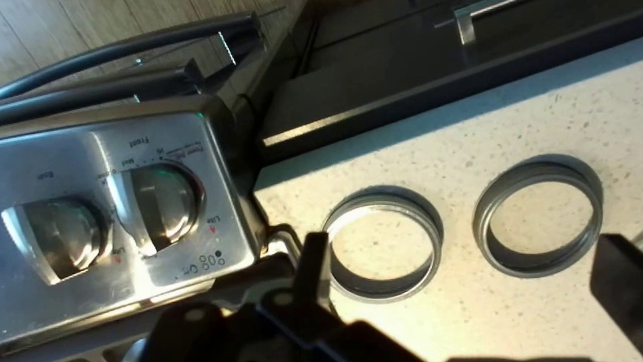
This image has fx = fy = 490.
camera-to-stove at pixel (x=230, y=274) distance	13.3 inches.
the spot at (x=216, y=4) depth from viewpoint	46.4 inches.
distance from camera to the spot at (x=456, y=104)	13.0 inches.
